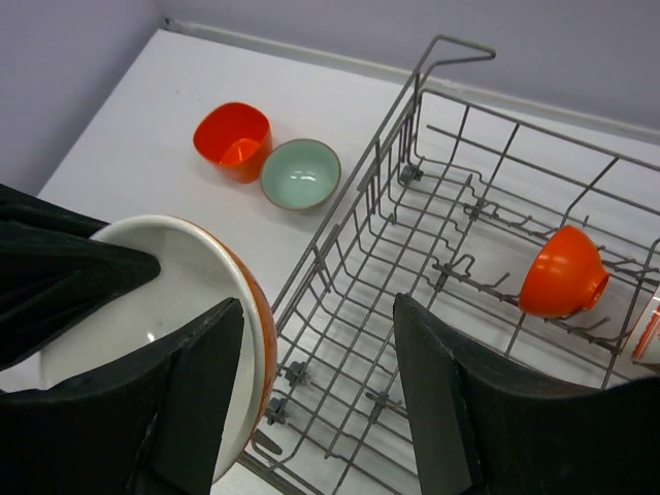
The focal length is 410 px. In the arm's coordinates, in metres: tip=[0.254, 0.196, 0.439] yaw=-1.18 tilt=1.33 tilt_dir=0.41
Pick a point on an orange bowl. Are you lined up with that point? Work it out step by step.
Orange bowl: pixel (562, 270)
Spot straight below the gripper: (364, 404)
Gap right in the image ≈ 0.215 m
Gap up in the image ≈ 0.115 m
Image right, in the arm's axes = (cos(yaw), sin(yaw)) = (cos(-1.18), sin(-1.18)) = (0.381, -0.925)
Image up, in the arm's axes = (-sin(yaw), cos(yaw)) = (0.925, 0.381)
Move = gap right × image right + gap up × image up = 0.215 × (0.381, -0.925) + 0.115 × (0.925, 0.381) = (0.188, -0.155) m
Target = tip + move = (0.254, 0.196) + (0.188, -0.155) = (0.442, 0.041) m
Distance to move = √(0.188² + (-0.155)²) = 0.244 m
Lined up (within 0.02 m)? 0.244 ≥ 0.02, so no
